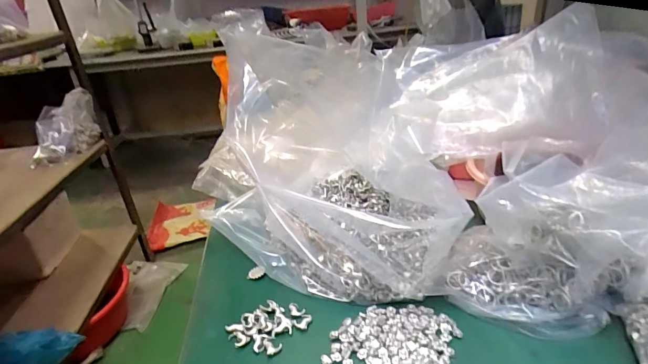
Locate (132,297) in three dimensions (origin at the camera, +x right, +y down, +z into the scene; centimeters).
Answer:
(-70.4, 42.4, 143.9)

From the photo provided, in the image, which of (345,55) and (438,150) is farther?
(345,55)

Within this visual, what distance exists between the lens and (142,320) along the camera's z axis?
4.530 feet

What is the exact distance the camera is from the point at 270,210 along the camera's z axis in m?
0.45

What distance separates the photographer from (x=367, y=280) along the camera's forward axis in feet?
1.38

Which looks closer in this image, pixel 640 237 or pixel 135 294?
pixel 640 237

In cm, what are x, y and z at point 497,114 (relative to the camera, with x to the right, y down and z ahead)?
(20.7, -8.0, 46.6)

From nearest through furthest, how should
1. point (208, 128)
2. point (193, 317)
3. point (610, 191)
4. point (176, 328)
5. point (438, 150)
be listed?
1. point (610, 191)
2. point (193, 317)
3. point (438, 150)
4. point (176, 328)
5. point (208, 128)

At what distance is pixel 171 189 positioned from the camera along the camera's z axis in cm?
217.8

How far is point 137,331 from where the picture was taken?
1344 millimetres

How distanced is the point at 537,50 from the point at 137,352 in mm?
1391

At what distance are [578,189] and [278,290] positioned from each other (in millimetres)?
311

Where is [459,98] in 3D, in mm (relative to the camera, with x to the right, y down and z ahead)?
(174, -108, 504)

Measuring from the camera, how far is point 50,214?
148.2 cm

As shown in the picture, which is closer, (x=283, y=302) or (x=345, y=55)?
(x=283, y=302)

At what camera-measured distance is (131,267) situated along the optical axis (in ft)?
5.35

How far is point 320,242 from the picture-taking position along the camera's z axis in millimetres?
445

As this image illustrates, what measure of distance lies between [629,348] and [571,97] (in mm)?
273

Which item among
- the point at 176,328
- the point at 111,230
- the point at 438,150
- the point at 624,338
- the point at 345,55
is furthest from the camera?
the point at 111,230

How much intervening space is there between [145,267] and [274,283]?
136.6 centimetres

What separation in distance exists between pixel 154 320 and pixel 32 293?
41.4 cm

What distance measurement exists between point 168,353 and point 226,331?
3.500ft

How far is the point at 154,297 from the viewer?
57.47 inches
